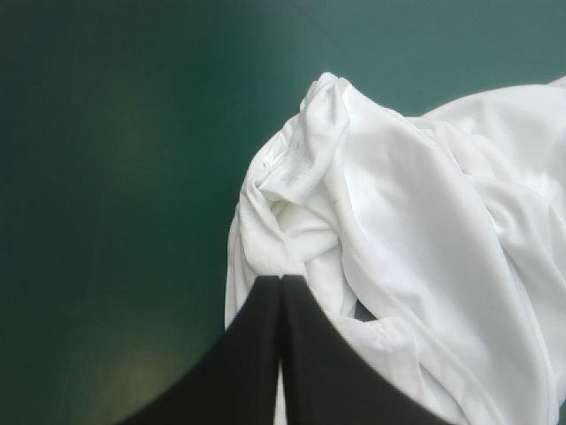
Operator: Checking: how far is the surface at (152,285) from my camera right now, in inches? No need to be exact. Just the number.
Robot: 14
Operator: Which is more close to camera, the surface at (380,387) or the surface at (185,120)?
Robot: surface at (380,387)
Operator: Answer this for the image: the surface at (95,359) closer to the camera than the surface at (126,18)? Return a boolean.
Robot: true
